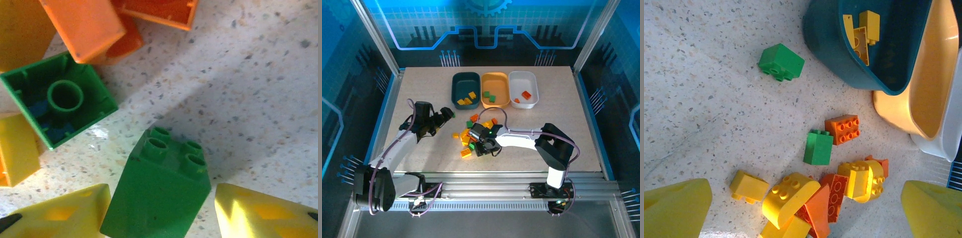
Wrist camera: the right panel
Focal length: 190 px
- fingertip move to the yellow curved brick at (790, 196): left: 1.5 centimetres, then down: 8.7 centimetres, then forward: 7.2 centimetres
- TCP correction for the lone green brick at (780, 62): left: 2.3 centimetres, then up: 3.9 centimetres
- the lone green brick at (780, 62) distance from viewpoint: 17.5 centimetres
